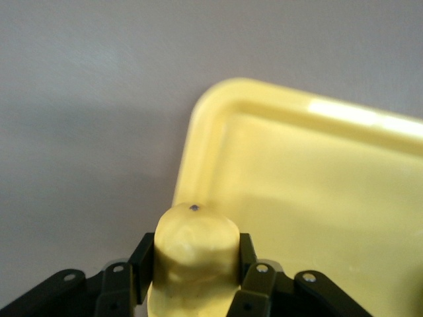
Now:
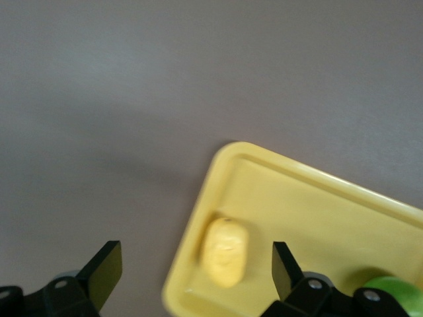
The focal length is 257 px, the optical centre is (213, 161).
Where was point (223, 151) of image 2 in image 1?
[204, 101]
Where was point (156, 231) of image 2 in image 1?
[122, 243]
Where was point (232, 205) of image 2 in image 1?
[231, 188]
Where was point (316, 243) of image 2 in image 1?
[370, 231]
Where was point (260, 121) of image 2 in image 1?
[259, 44]
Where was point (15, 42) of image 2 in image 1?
out of view
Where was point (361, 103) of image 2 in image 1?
out of view
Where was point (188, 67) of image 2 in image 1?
out of view
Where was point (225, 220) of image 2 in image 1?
[223, 213]
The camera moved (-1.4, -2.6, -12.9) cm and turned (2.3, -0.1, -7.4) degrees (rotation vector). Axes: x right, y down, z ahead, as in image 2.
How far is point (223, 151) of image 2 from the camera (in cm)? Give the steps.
Match in image 1: (204, 101)
Lens distortion: small
Without the rotation = (204, 101) rotated by (-2.3, 0.1, 7.4) degrees = (212, 111)
Shift in y = 111 - 151 = -40 px
Pixels from centre = 111 - 161 = -50 px
Depth = (focal length × move down - pixels from centre × move ahead) / shift = (257 × (-2.6) - (-50) × (-12.9)) / (-40) = (-668.2 - 645) / (-40) = -1313.2 / (-40) = 32.8 cm
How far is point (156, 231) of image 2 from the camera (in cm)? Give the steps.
Match in image 1: (122, 243)
Lens distortion: small
Without the rotation = (122, 243) rotated by (-2.3, 0.1, 7.4) degrees = (111, 242)
Shift in x = 111 - 156 = -45 px
Pixels from centre = 111 - 213 = -102 px
Depth = (focal length × move right - pixels from centre × move ahead) / shift = (257 × (-1.4) - (-102) × (-12.9)) / (-45) = (-359.8 - 1315.8) / (-45) = -1675.6 / (-45) = 37.2 cm
